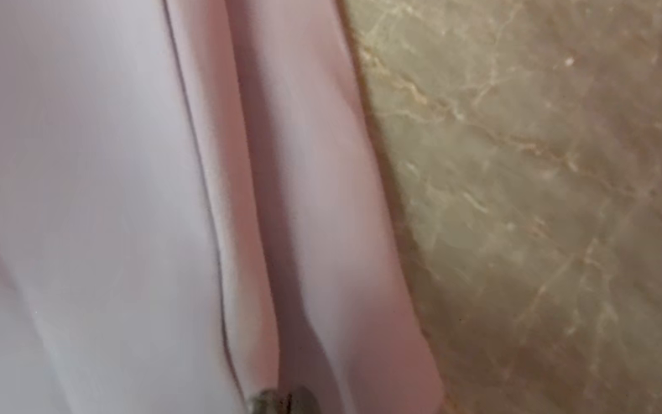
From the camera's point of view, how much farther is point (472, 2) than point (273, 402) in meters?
0.083 m
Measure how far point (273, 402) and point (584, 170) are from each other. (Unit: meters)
0.127 m
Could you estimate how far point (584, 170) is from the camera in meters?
0.180 m
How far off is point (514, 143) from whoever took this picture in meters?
0.175 m
